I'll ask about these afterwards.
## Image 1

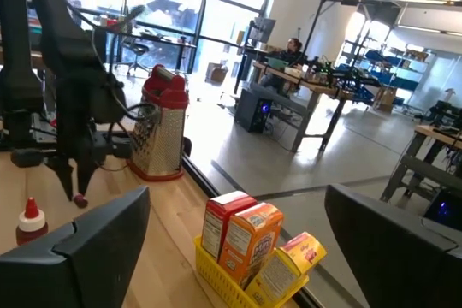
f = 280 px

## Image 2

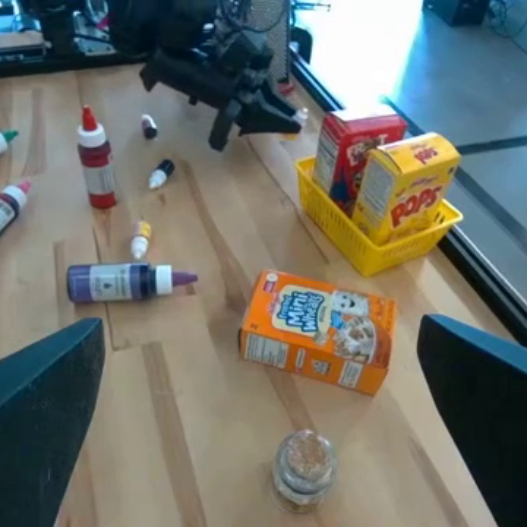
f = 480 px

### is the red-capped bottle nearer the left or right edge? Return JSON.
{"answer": "left"}

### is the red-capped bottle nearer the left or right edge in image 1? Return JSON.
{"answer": "left"}

